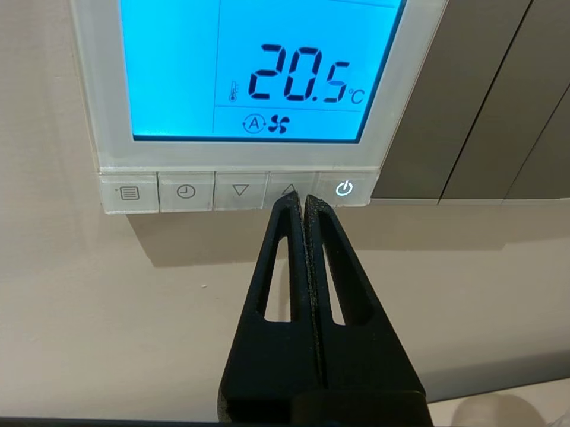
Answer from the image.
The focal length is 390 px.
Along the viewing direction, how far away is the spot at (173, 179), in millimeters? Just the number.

109

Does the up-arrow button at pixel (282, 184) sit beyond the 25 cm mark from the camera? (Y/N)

N

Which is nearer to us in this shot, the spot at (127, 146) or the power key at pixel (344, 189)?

spot at (127, 146)

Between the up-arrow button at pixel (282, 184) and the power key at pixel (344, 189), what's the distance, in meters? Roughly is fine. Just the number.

0.02

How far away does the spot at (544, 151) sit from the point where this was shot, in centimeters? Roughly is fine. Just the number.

14

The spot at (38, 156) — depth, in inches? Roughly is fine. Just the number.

4

